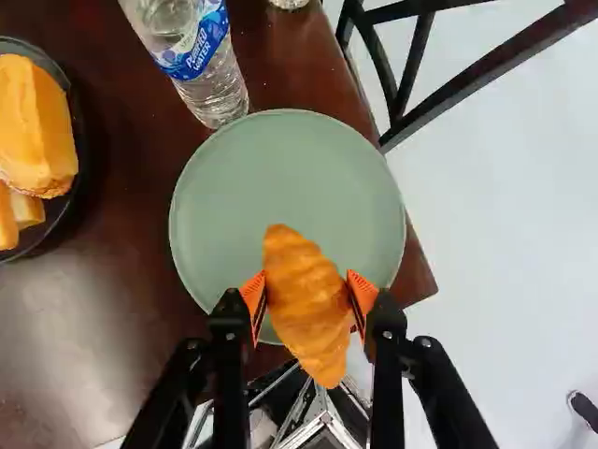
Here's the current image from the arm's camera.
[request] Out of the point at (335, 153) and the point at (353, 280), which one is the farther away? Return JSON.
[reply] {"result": "point at (335, 153)"}
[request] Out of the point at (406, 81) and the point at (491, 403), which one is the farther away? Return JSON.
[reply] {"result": "point at (491, 403)"}
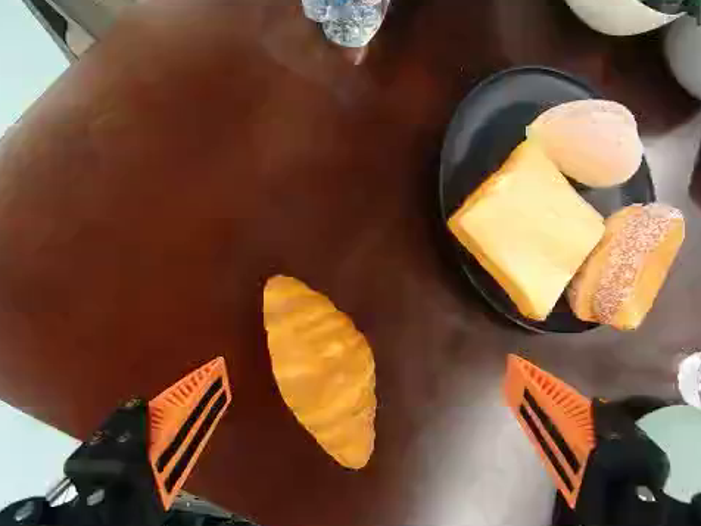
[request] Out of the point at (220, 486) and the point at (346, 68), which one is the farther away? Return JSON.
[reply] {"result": "point at (346, 68)"}
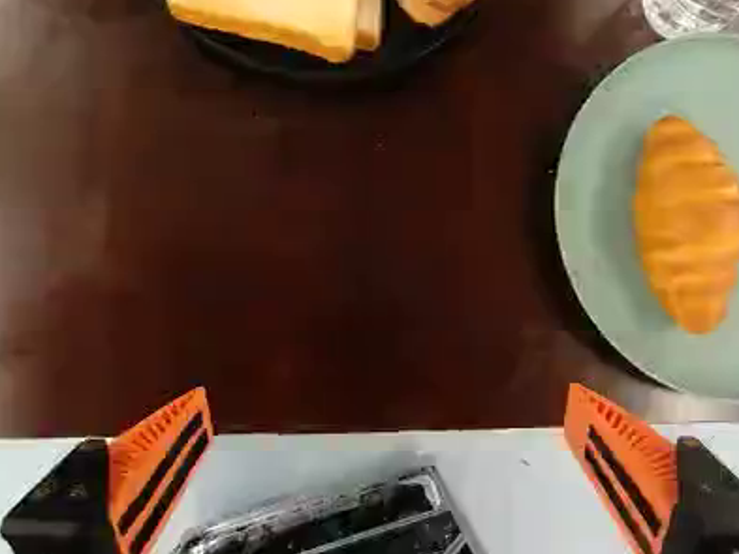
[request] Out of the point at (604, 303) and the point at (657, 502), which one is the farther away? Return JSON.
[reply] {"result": "point at (604, 303)"}
